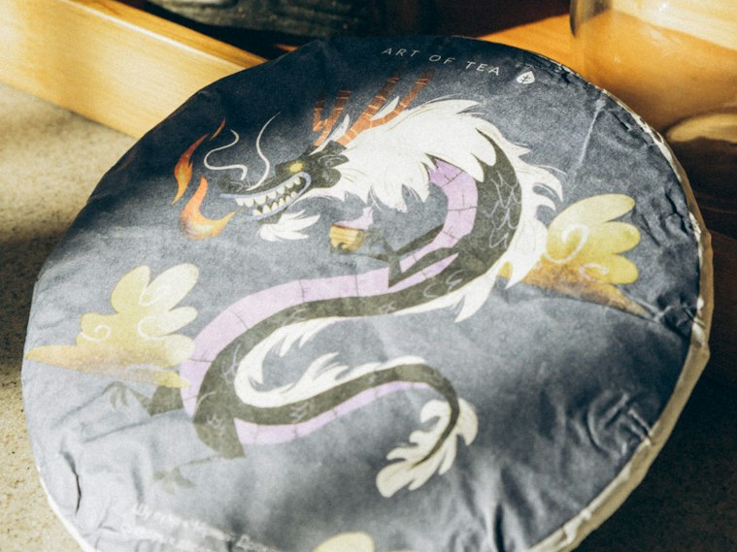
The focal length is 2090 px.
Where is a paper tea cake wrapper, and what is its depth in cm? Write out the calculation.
Pixel: (367, 335)
Opposite edges: (47, 486), (687, 189)
Apparent span = sqrt((687 - 47)^2 + (486 - 189)^2) = 706 px
Real span: about 18.7 cm
Distance = focal length * real span / apparent span = 2090 * 18.7 / 706 = 55.4 cm
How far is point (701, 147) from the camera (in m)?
0.650
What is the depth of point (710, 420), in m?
0.605
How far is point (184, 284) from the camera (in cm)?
57.6
